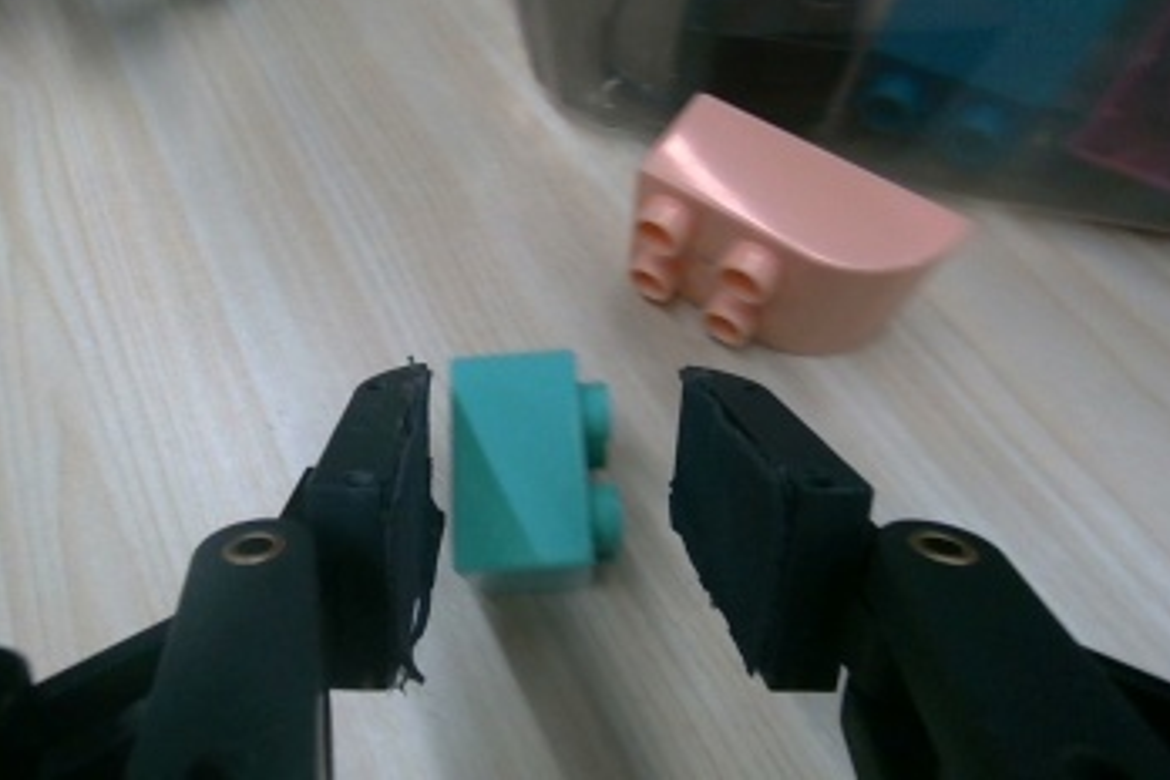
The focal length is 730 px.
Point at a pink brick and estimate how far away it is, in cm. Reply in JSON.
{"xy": [795, 230], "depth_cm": 11.3}
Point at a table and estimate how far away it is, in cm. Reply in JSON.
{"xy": [89, 277], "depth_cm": 16.4}
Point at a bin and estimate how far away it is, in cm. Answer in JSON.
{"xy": [963, 75], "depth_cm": 12.7}
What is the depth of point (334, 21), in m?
0.187
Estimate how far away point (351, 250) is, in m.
0.159
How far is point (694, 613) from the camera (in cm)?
12.2
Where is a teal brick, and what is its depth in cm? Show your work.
Location: (522, 469)
Opposite edges: (452, 470), (593, 470)
Apparent size = 593 - 452 = 141 px
Physical size ≈ 1.8 cm
Distance = focal length · physical size / apparent size = 730 · 1.8 / 141 = 9.3 cm
